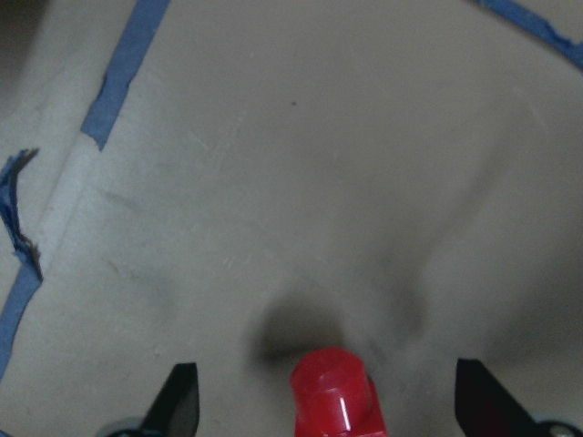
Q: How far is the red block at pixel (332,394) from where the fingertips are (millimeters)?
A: Something like 20 millimeters.
